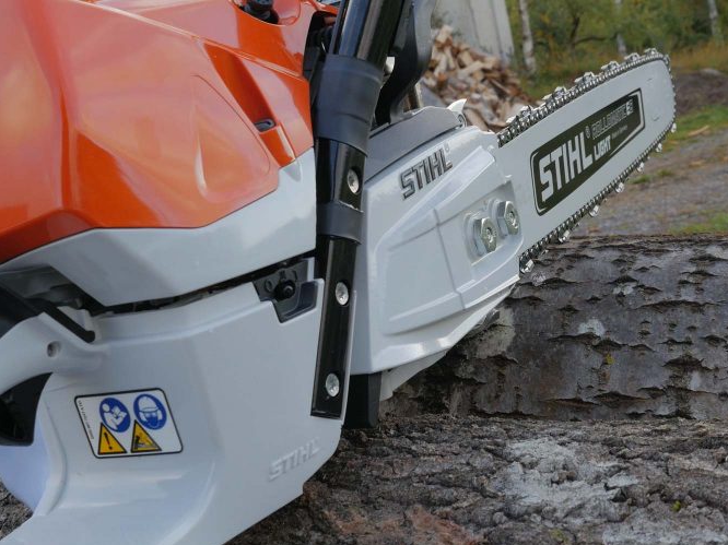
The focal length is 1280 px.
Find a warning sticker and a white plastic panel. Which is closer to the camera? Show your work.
Warning sticker: at (129, 423), depth ≈ 59.6 cm
White plastic panel: at (431, 258), depth ≈ 71.1 cm
Compare the depths: 59.6 < 71.1
Closer: warning sticker
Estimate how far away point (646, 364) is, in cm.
84.0
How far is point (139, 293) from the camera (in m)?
0.569
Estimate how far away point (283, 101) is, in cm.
63.1
